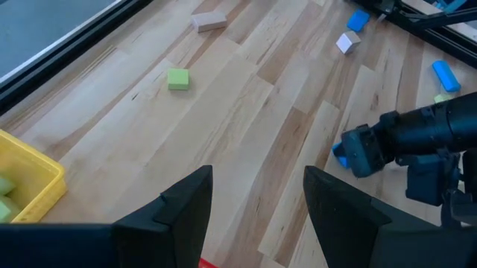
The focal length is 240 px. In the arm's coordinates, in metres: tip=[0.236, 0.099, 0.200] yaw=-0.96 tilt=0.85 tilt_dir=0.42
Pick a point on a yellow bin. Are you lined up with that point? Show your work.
Yellow bin: at (35, 173)
Spot straight below the gripper: (211, 232)
Gap right in the picture ≈ -0.206 m
Gap up in the picture ≈ 0.056 m
Picture right, in the arm's axes = (cos(yaw), sin(yaw)) = (cos(-0.96), sin(-0.96)) = (0.574, -0.819)
Picture up, in the arm's axes = (-sin(yaw), cos(yaw)) = (0.819, 0.574)
Move = gap right · picture right + gap up · picture up = -0.206 · (0.574, -0.819) + 0.056 · (0.819, 0.574) = (-0.072, 0.201) m
Target = tip + move = (0.236, 0.099) + (-0.072, 0.201) = (0.164, 0.300) m
Length of the move = √((-0.072)² + 0.201²) = 0.214 m
Lined up (within 0.02 m)? 0.214 ≥ 0.02, so no
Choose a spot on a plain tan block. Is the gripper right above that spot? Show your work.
Plain tan block: at (211, 21)
Spot straight below the gripper: (211, 232)
Gap right in the picture ≈ -0.023 m
Gap up in the picture ≈ 0.364 m
Picture right, in the arm's axes = (cos(yaw), sin(yaw)) = (cos(-0.96), sin(-0.96)) = (0.574, -0.819)
Picture up, in the arm's axes = (-sin(yaw), cos(yaw)) = (0.819, 0.574)
Move = gap right · picture right + gap up · picture up = -0.023 · (0.574, -0.819) + 0.364 · (0.819, 0.574) = (0.285, 0.228) m
Target = tip + move = (0.236, 0.099) + (0.285, 0.228) = (0.521, 0.327) m
Length of the move = √(0.285² + 0.228²) = 0.365 m
Lined up (within 0.02 m)? 0.365 ≥ 0.02, so no
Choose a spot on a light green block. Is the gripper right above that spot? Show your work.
Light green block: at (177, 74)
Spot straight below the gripper: (211, 232)
Gap right in the picture ≈ -0.066 m
Gap up in the picture ≈ 0.225 m
Picture right, in the arm's axes = (cos(yaw), sin(yaw)) = (cos(-0.96), sin(-0.96)) = (0.574, -0.819)
Picture up, in the arm's axes = (-sin(yaw), cos(yaw)) = (0.819, 0.574)
Move = gap right · picture right + gap up · picture up = -0.066 · (0.574, -0.819) + 0.225 · (0.819, 0.574) = (0.146, 0.183) m
Target = tip + move = (0.236, 0.099) + (0.146, 0.183) = (0.382, 0.282) m
Length of the move = √(0.146² + 0.183²) = 0.234 m
Lined up (within 0.02 m)? 0.234 ≥ 0.02, so no
